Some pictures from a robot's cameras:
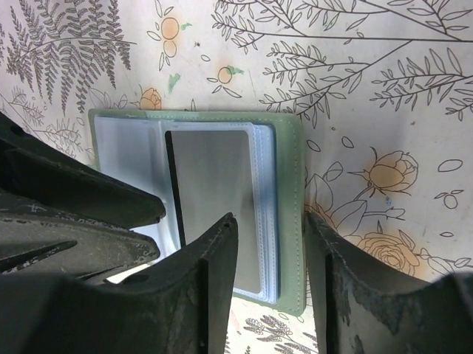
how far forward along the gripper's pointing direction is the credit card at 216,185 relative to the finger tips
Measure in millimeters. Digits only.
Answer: 23
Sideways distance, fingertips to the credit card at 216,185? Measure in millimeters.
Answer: 29 to the left
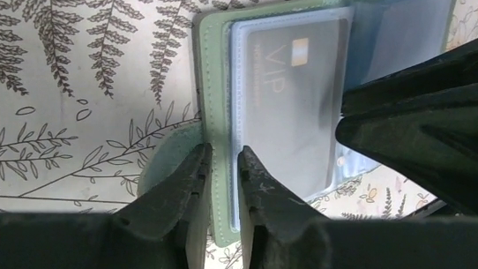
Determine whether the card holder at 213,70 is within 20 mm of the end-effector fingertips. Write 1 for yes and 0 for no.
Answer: 0
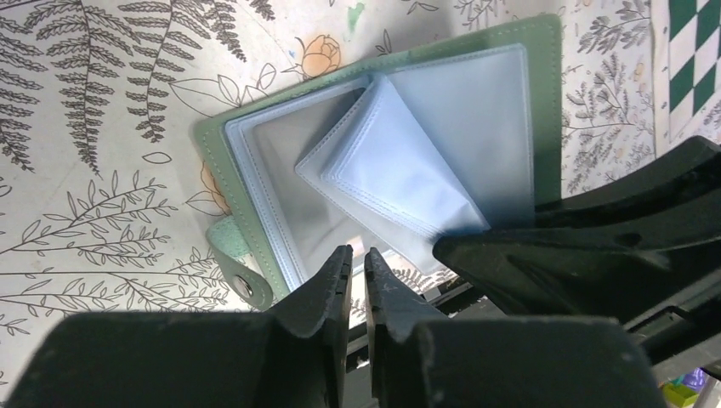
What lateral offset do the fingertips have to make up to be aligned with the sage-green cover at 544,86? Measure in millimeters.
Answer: 79 to the right
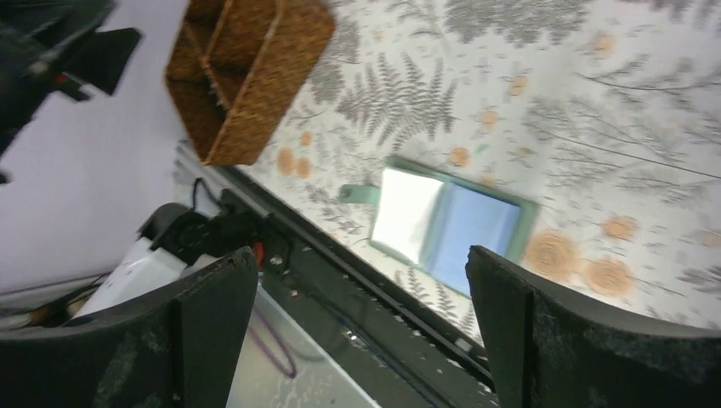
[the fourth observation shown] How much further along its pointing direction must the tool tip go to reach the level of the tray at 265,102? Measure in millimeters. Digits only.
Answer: 317
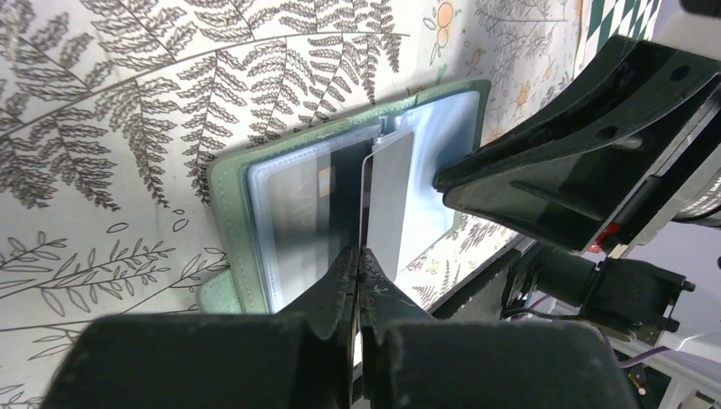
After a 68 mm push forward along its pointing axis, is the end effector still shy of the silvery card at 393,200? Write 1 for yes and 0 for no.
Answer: 0
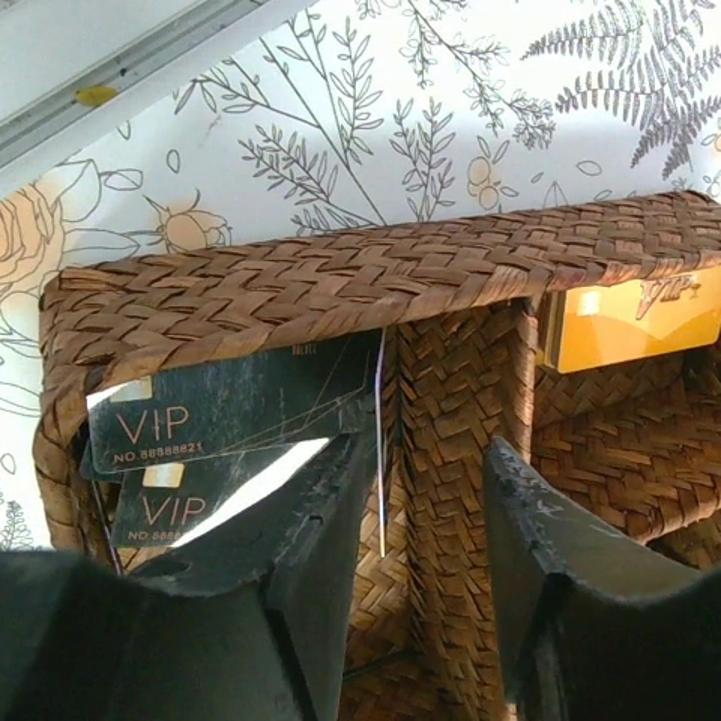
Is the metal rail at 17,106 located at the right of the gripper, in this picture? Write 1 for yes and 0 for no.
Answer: 0
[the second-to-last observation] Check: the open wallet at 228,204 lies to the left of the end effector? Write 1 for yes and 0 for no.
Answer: 1
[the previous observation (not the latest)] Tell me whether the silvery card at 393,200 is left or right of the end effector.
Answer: right
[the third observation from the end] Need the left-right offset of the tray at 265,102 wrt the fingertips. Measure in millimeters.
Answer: 125 to the left
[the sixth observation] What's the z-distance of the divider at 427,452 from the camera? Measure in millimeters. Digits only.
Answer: 228
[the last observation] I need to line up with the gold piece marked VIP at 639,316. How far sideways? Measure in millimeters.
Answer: 83 to the right
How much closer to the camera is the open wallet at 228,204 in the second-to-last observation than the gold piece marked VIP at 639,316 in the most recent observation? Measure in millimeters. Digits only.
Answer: 129
